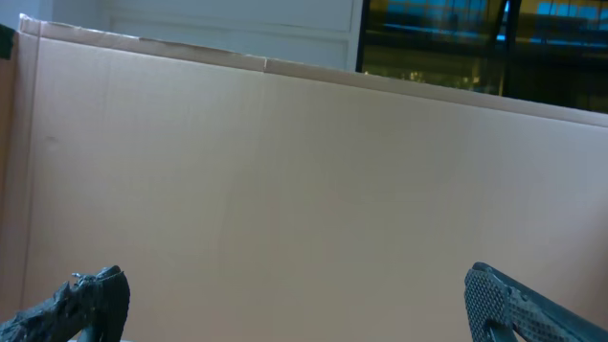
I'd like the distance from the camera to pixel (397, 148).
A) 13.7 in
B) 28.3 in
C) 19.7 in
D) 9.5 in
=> B
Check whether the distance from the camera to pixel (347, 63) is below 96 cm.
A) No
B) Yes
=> A
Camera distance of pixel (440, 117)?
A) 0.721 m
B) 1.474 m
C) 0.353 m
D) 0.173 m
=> A
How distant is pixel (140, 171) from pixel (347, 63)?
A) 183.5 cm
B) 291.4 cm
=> A
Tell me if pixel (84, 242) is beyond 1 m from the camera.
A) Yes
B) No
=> B
